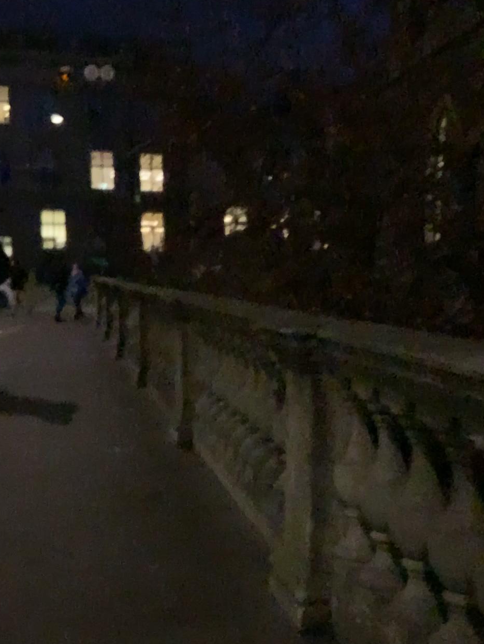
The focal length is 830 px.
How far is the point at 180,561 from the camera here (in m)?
3.49

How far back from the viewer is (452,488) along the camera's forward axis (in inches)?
82.8

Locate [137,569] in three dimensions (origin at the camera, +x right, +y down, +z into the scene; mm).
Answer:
(-434, 1029, 3412)

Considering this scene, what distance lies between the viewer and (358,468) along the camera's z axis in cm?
264

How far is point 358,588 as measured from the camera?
259cm

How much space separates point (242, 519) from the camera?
397 centimetres

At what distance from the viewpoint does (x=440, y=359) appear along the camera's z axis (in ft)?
5.85

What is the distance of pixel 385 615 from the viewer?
2393 millimetres

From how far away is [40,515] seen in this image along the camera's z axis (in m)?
4.15

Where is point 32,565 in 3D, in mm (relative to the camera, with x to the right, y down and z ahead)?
(-882, 1029, 3475)

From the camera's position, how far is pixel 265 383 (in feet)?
13.4
